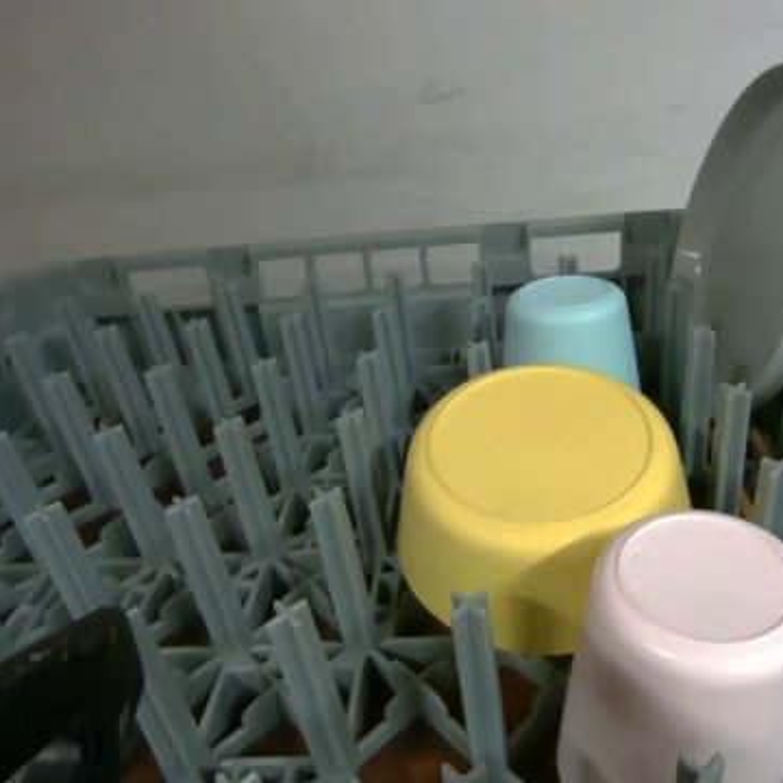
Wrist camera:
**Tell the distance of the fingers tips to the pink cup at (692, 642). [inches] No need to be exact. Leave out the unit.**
4

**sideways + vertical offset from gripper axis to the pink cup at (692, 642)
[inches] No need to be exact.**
2 right, 2 down

